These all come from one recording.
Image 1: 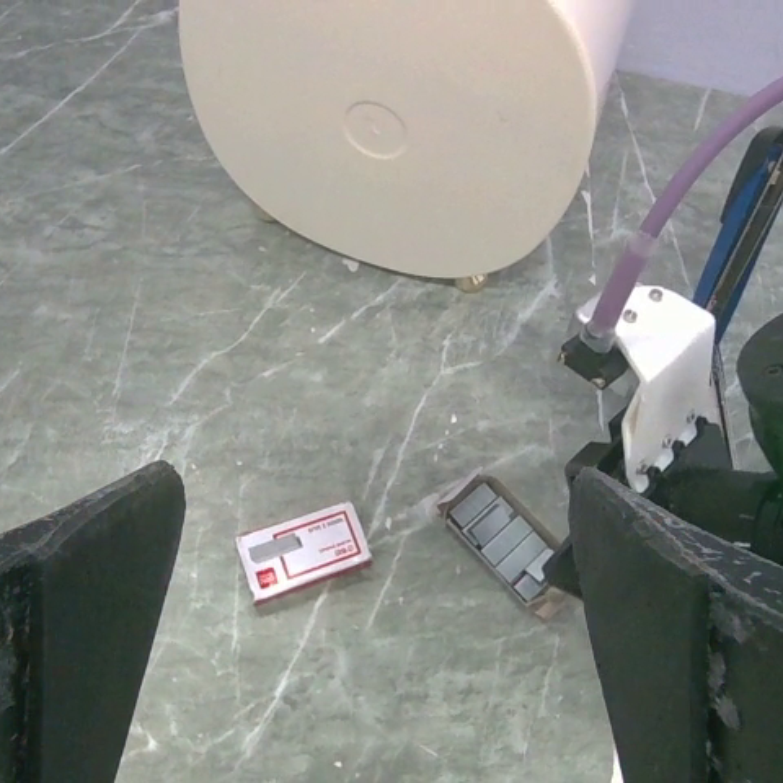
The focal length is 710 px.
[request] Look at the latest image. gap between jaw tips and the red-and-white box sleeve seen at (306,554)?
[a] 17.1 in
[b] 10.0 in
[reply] [b] 10.0 in
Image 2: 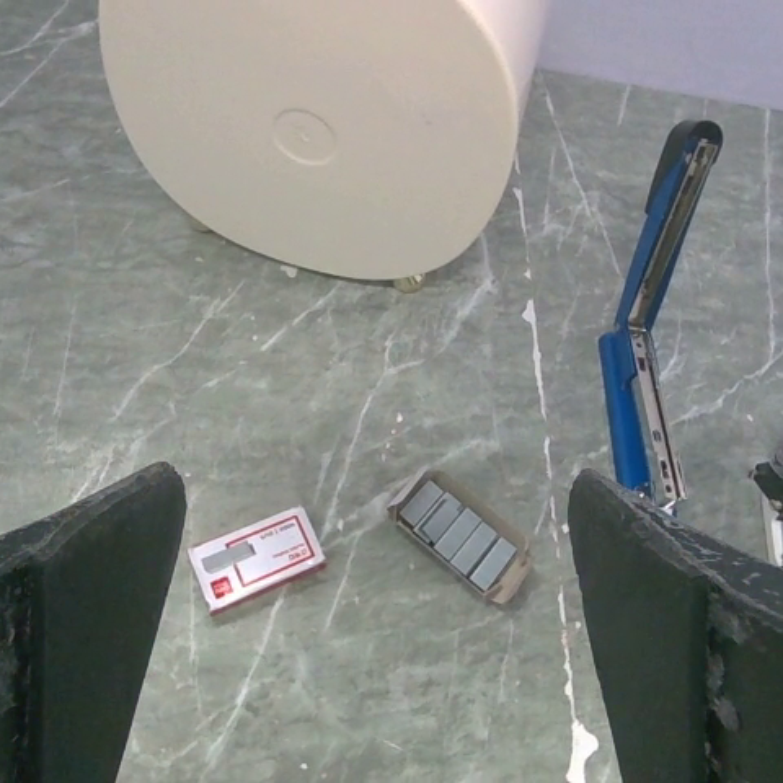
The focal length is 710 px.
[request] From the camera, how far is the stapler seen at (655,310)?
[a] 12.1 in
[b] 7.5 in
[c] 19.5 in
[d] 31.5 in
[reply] [c] 19.5 in
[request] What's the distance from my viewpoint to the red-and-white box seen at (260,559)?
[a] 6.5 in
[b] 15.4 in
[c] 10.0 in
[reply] [b] 15.4 in
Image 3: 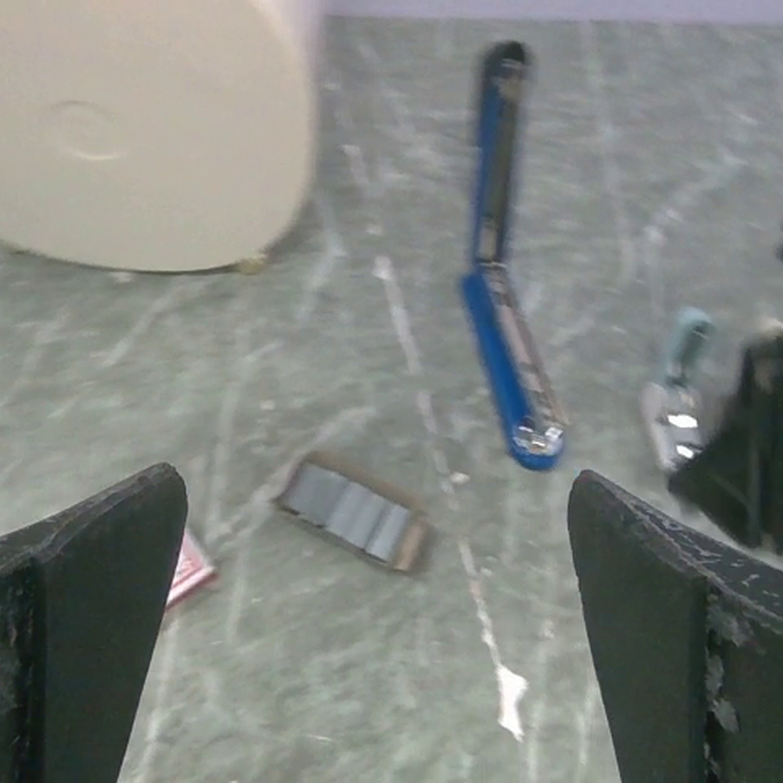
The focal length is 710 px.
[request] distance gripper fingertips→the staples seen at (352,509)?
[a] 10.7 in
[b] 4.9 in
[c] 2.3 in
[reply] [a] 10.7 in
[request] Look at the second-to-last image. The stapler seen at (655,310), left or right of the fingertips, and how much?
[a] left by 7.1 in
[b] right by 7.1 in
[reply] [b] right by 7.1 in
